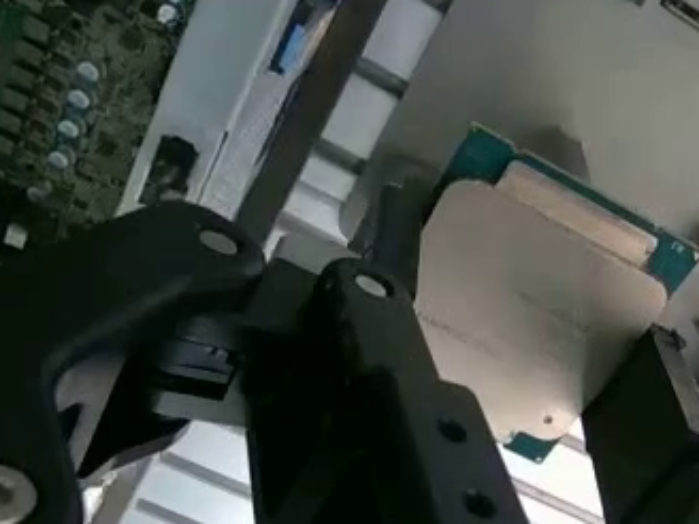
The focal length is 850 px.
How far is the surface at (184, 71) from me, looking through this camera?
Roughly 196mm from the viewpoint.
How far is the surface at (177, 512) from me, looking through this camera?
Roughly 478mm from the viewpoint.
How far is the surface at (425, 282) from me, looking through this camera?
Roughly 139mm from the viewpoint.
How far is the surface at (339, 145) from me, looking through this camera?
Roughly 375mm from the viewpoint.
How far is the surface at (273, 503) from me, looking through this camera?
Roughly 101mm from the viewpoint.
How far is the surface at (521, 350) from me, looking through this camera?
Roughly 142mm from the viewpoint.
